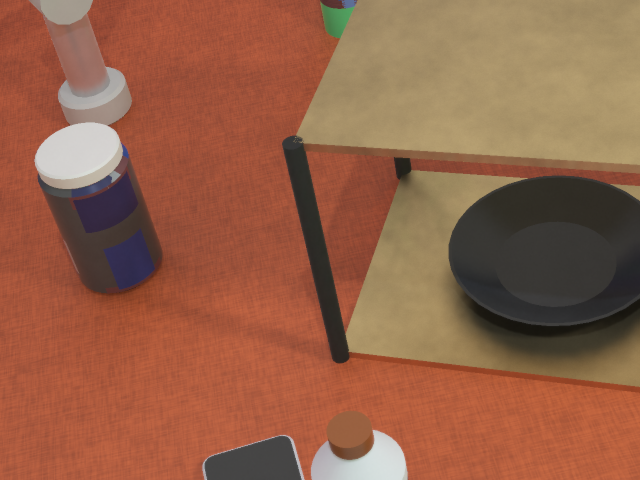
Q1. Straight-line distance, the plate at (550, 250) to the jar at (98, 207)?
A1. 395 millimeters

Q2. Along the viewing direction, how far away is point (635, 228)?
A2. 1028 millimeters

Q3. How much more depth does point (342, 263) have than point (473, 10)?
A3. 159 millimeters

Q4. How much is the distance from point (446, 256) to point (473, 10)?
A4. 235 millimeters

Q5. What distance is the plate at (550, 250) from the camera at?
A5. 1041 millimeters

